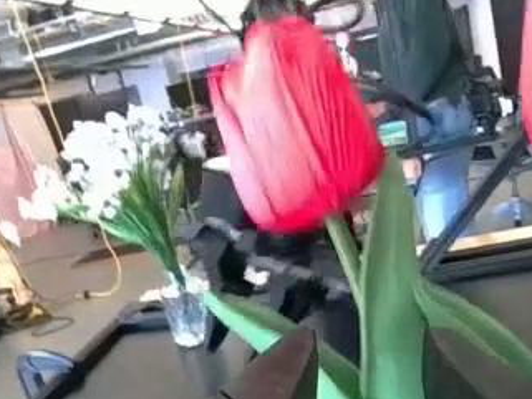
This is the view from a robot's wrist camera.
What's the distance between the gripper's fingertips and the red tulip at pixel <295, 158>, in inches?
1.7 inches
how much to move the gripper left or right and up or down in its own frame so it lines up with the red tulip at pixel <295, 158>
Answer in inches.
left by 0.6 inches, up by 1.5 inches
